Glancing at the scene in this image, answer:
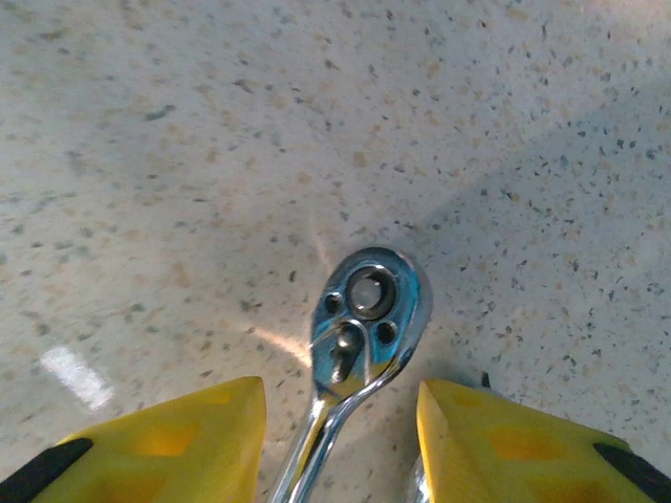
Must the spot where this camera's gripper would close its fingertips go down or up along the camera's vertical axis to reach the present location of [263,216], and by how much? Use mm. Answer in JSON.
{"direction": "up", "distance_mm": 44}

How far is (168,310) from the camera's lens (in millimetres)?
114

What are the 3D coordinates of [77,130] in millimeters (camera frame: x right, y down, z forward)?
(-69, -32, 108)

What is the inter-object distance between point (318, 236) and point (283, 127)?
0.108 ft

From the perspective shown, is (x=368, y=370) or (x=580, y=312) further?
(x=580, y=312)

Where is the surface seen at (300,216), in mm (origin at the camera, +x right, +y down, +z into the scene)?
(-10, -10, 119)

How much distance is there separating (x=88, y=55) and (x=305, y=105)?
5.9 centimetres

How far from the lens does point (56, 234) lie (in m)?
0.11

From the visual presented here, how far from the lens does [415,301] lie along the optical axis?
4.06 inches

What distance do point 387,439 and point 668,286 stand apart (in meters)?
0.11

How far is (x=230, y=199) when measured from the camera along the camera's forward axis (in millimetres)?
115

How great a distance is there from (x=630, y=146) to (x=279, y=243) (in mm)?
121

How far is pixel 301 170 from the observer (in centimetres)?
11.8

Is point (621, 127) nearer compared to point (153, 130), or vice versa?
point (153, 130)

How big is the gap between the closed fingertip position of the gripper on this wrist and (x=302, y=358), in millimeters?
29

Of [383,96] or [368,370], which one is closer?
[368,370]

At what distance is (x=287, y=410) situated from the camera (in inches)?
4.72

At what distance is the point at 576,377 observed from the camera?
13.5 centimetres

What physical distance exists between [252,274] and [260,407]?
0.132 ft

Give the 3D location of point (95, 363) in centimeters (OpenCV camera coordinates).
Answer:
(-6.6, 3.1, 11.1)

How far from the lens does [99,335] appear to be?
111 mm

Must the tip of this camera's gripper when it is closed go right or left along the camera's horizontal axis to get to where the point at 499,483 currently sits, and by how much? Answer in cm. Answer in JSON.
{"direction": "right", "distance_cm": 2.0}

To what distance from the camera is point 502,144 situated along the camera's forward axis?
0.13 m

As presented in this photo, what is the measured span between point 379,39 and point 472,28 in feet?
0.10

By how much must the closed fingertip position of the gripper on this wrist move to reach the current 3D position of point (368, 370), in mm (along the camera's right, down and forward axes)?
(7, -5, 8)
